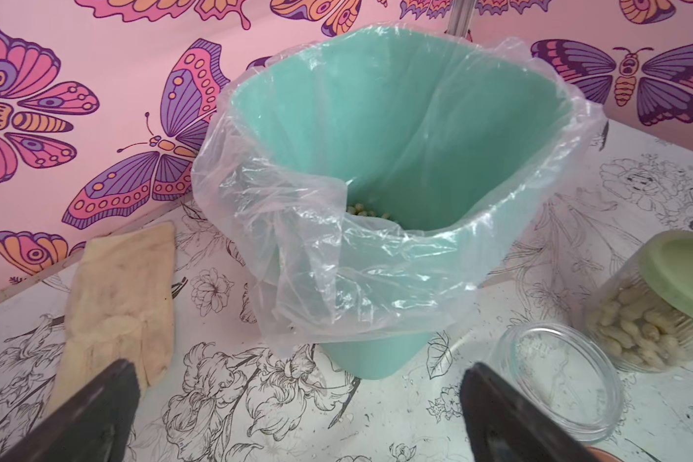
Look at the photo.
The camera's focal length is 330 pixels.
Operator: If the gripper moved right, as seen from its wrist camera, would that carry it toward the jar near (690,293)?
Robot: Yes.
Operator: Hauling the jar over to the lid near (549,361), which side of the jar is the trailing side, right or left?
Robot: Right.
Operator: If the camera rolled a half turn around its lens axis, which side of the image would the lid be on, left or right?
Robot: Left.
